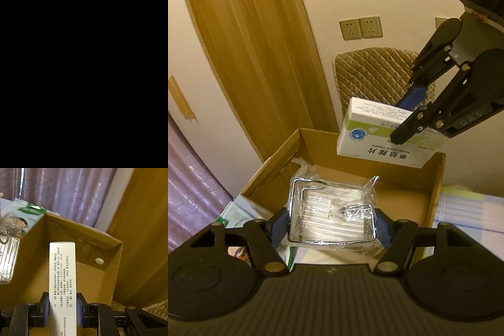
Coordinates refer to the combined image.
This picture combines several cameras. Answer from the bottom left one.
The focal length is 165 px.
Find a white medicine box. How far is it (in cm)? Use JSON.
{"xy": [62, 268], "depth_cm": 13.6}
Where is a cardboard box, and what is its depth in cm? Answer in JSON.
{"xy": [85, 241], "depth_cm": 40.7}
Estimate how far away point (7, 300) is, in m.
0.35
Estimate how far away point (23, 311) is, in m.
0.09
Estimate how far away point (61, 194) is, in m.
1.43
